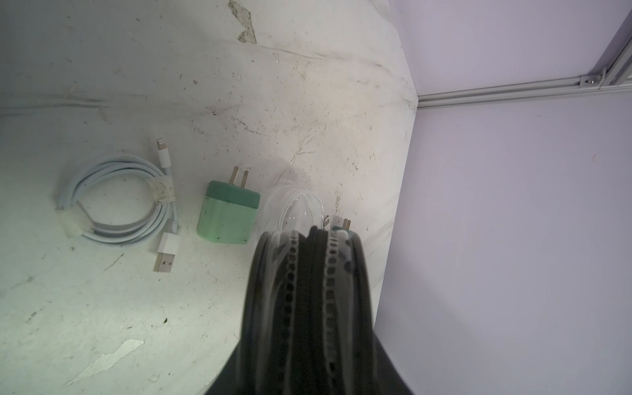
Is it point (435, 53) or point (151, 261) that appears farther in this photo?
point (435, 53)

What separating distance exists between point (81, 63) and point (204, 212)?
110 mm

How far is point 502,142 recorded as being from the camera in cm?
59.5

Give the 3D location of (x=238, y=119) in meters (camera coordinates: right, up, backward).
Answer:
(-0.067, 0.065, -0.208)

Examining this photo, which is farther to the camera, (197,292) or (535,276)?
(535,276)

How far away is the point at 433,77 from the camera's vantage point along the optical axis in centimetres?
63.2

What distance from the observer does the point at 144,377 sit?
17.1 centimetres

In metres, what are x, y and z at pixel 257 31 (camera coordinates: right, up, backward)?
(-0.051, 0.146, -0.213)

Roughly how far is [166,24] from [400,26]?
0.517 m

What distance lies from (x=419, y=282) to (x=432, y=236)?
0.432 ft

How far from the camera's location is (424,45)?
543 millimetres

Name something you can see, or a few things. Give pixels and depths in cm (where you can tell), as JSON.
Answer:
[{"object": "clear case", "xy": [295, 208]}, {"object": "mint-green charger", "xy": [227, 216], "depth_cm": 18.1}, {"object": "coiled cable", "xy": [116, 201]}, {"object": "table", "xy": [308, 102], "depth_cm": 28.4}]

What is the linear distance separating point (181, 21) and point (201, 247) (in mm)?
165

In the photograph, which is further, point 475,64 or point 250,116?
point 475,64

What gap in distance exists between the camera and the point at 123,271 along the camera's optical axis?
0.153 metres

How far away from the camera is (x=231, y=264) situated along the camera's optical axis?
22.2cm

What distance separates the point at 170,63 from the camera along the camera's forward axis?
15.9 cm

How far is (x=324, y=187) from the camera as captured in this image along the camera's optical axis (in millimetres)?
337
